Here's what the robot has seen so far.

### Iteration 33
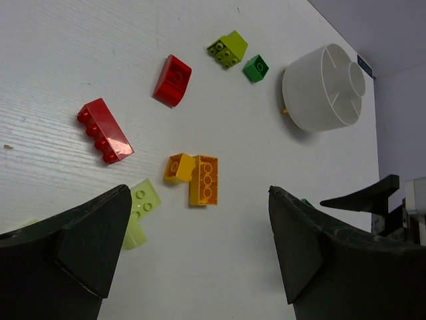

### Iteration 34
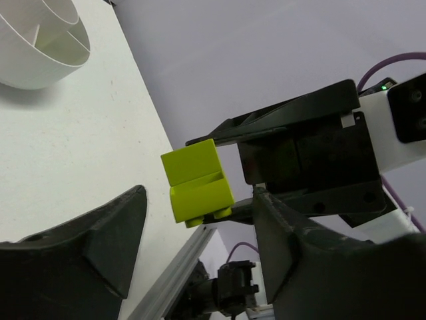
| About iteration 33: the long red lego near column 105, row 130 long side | 0.064 metres |
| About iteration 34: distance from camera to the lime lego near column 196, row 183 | 0.145 metres |
